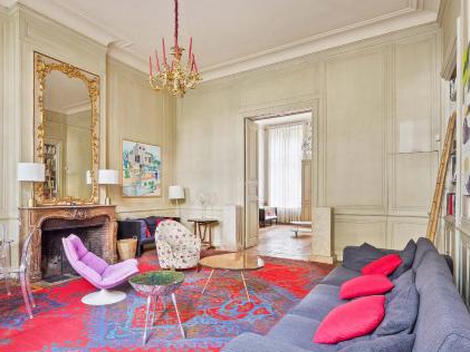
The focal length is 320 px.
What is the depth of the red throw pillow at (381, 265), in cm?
296.1
